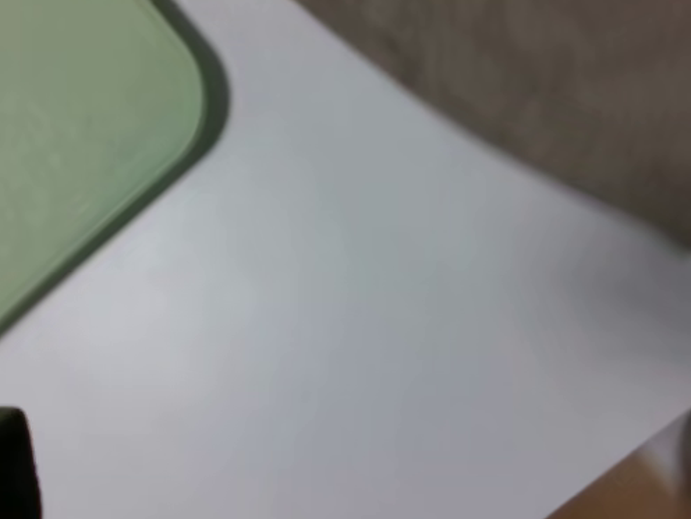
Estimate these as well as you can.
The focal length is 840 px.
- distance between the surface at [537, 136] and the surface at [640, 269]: 6.6 cm.
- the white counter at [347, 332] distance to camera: 35.3 cm.
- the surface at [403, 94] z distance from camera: 34.6 cm.
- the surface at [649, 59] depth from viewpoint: 33.3 cm.
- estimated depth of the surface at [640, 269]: 33.6 cm.
